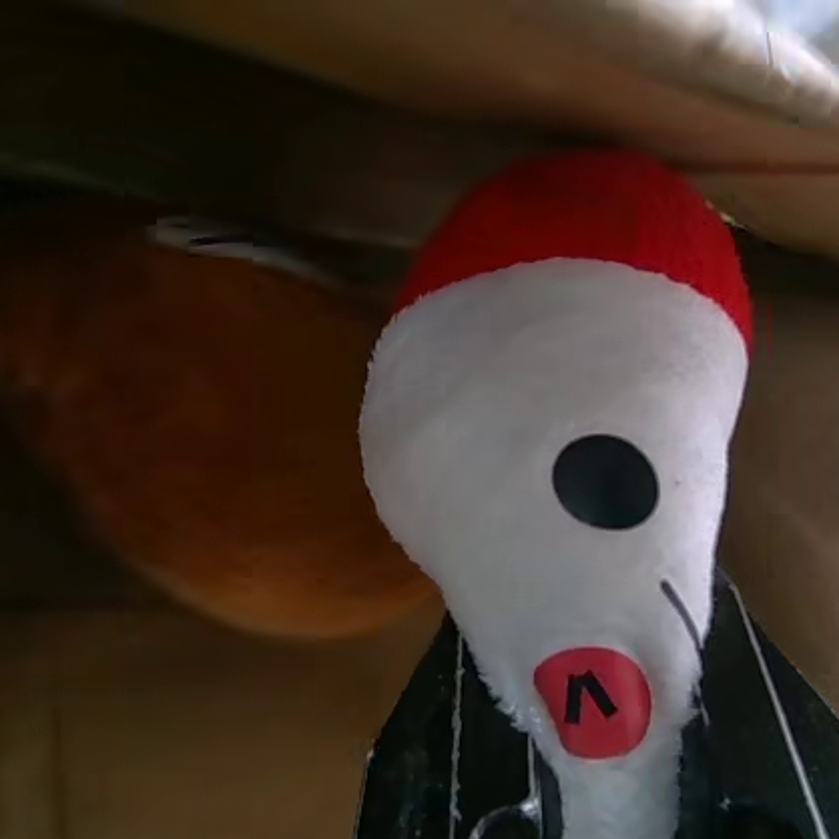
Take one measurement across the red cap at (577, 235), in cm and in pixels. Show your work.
Actual size ~ 3.0 cm
Edge pixels: (442, 223), (736, 251)
Size in pixels = sqrt((736 - 442)**2 + (251 - 223)**2) = 295 px
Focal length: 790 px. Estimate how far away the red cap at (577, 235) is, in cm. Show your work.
Distance = focal length * actual size / size in pixels = 790 * 3.0 / 295 = 8.0 cm
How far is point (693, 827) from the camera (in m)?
0.062
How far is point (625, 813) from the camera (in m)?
0.064
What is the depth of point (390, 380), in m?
0.078
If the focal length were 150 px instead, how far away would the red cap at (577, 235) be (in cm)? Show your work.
Distance = focal length * actual size / size in pixels = 150 * 3.0 / 295 = 1.5 cm
